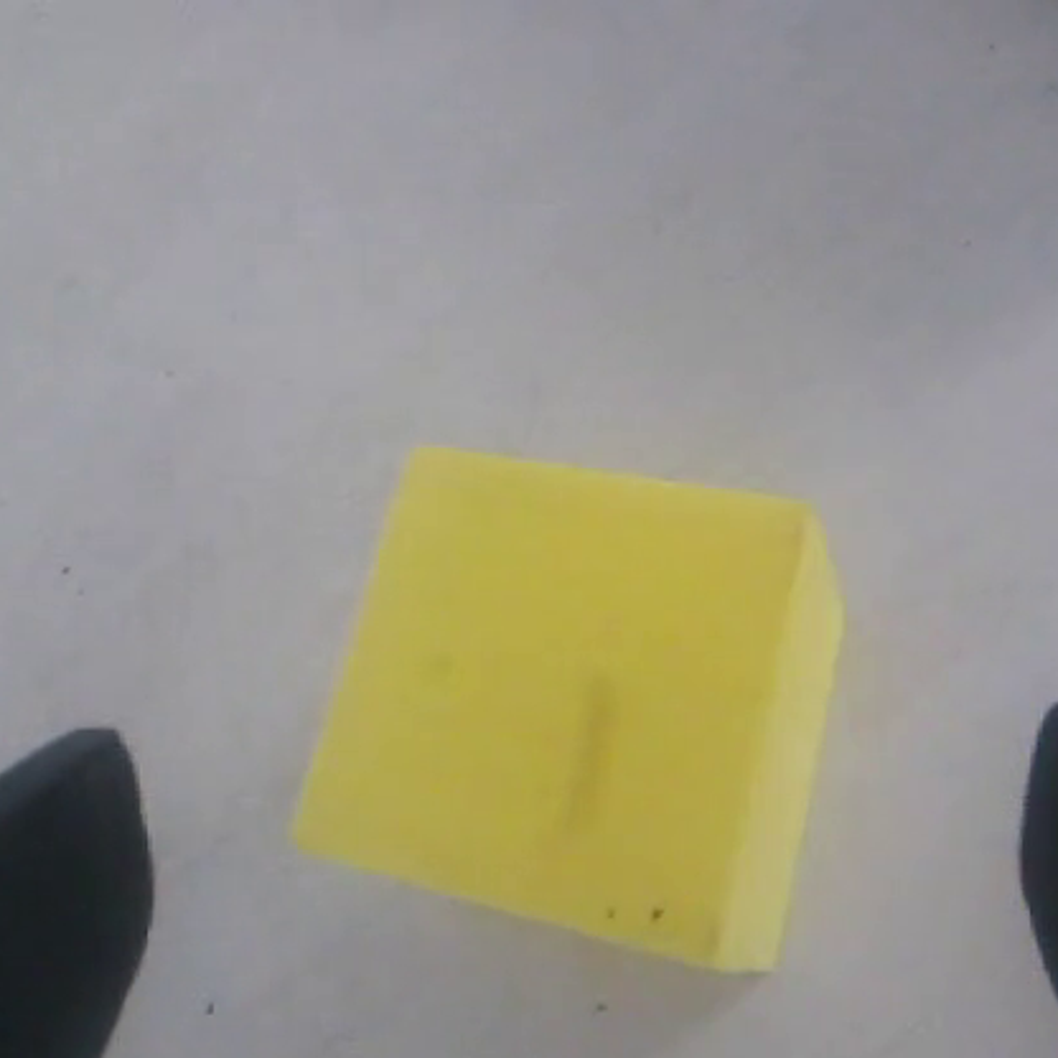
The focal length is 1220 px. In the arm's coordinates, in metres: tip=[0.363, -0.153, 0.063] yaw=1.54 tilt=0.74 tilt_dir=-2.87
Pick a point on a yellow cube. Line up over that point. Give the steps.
Yellow cube: at (573, 731)
Spot straight below the gripper: (619, 871)
Offset right in the image ~ -0.007 m
Offset up in the image ~ 0.018 m
Image right, in the arm's axes = (cos(yaw), sin(yaw)) = (cos(1.54), sin(1.54)) = (0.031, 1.000)
Image up, in the arm's axes = (-sin(yaw), cos(yaw)) = (-1.000, 0.031)
Move = offset right * image right + offset up * image up = -0.007 * (0.031, 1.000) + 0.018 * (-1.000, 0.031) = (-0.018, -0.006) m
Target = tip + move = (0.363, -0.153) + (-0.018, -0.006) = (0.345, -0.159) m
Distance to move = sqrt((-0.018)**2 + (-0.006)**2) = 0.019 m
Lined up before the move (within 0.02 m)? 0.019 < 0.02, so yes
